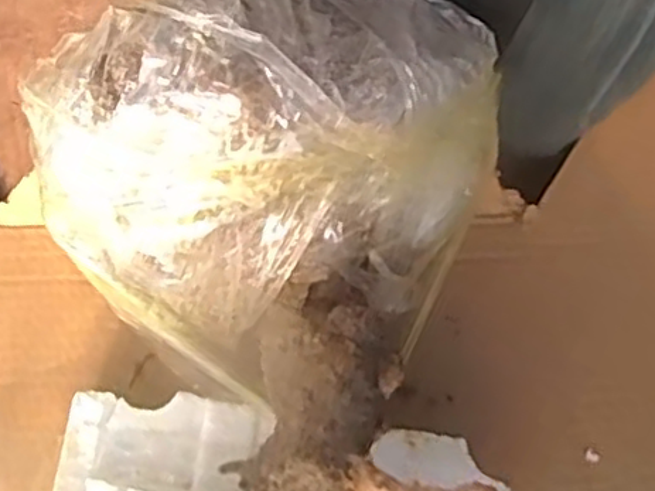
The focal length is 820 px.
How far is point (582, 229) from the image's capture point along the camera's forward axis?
539mm

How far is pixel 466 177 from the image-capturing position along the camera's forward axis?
0.414m

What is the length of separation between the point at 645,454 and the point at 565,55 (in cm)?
22.9

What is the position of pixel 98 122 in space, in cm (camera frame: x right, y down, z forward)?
(-9.8, -5.2, 33.7)

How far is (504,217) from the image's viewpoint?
1.756ft

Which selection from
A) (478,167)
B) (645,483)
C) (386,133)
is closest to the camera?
(386,133)

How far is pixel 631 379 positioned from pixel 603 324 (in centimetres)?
3.3

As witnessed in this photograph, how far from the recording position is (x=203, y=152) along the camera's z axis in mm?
341

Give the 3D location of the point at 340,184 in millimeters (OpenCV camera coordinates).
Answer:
(4, -29, 381)

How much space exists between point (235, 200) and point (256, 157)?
31mm

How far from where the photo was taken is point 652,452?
1.607 ft

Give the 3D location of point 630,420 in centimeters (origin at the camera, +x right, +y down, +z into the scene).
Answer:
(15.6, 9.0, 49.4)

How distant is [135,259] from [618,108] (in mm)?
338

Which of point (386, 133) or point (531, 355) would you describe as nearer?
point (386, 133)

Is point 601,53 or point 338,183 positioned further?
point 601,53

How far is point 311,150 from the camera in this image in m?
0.355

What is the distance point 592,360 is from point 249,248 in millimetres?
223

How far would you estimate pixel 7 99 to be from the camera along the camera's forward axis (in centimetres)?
52.9

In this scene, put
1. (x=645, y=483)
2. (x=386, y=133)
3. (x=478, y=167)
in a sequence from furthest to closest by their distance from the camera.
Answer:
1. (x=645, y=483)
2. (x=478, y=167)
3. (x=386, y=133)

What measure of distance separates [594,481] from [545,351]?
6.9 centimetres

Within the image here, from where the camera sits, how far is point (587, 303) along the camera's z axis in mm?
522

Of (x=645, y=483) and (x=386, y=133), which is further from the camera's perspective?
(x=645, y=483)

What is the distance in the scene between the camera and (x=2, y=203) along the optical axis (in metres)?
0.473
